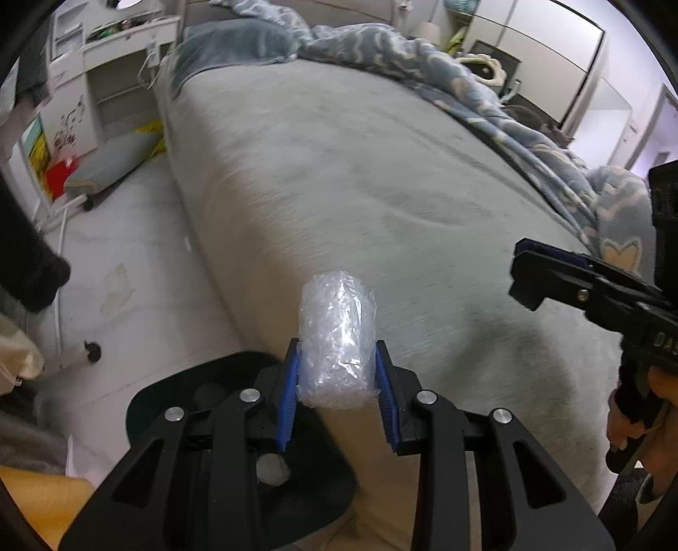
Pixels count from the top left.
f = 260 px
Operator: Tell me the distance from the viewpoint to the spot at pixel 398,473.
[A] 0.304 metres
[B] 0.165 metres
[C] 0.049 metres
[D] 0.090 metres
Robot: B
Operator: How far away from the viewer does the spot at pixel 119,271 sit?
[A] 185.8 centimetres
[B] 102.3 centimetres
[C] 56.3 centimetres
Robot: C
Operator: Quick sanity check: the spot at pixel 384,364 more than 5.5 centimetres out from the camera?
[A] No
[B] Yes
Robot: B
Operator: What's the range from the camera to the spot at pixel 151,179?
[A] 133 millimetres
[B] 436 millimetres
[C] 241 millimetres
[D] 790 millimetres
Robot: D
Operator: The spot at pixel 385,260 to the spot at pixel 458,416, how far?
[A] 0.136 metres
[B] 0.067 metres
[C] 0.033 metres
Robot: A
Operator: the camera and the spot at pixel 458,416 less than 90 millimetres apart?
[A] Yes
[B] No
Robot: A
